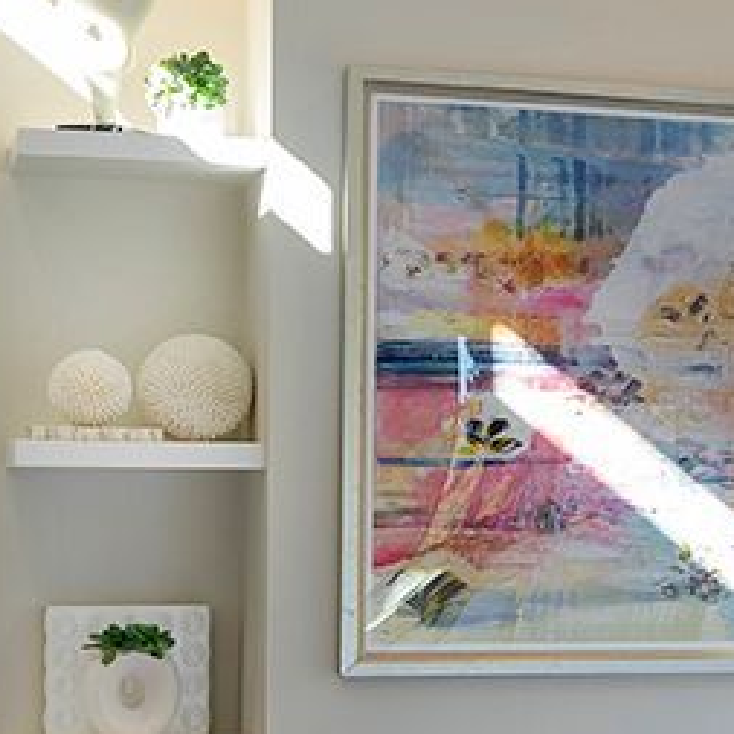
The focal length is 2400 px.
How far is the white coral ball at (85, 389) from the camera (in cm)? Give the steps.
Edge pixels: (46, 389), (134, 389)
Real span ≈ 15.6 cm
Span in pixels = 134 − 46 = 88 px
Distance = focal length × real span / span in pixels = 2400 × 15.6 / 88 = 425.5 cm
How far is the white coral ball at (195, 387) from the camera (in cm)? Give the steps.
Edge pixels: (135, 387), (255, 387)
Real span ≈ 21.5 cm
Span in pixels = 255 − 135 = 120 px
Distance = focal length × real span / span in pixels = 2400 × 21.5 / 120 = 430.0 cm
